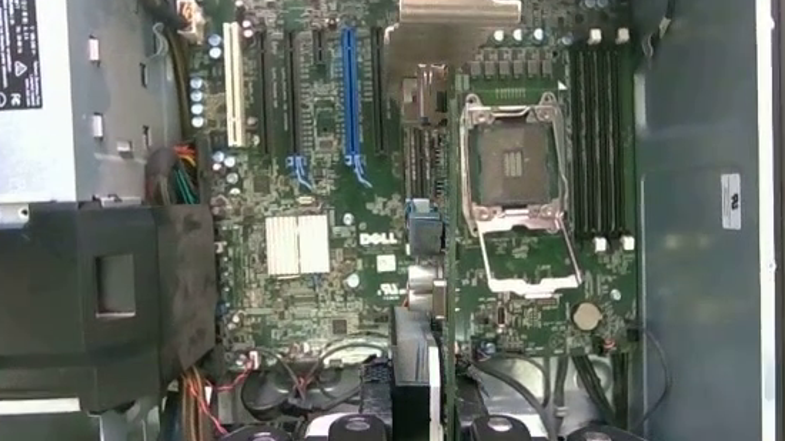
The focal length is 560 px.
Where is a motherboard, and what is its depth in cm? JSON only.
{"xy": [530, 226], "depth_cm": 39.9}
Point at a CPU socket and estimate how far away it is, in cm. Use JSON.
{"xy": [514, 161], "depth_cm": 40.7}
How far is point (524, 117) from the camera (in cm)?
40.6
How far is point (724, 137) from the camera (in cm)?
30.2
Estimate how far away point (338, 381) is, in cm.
41.1
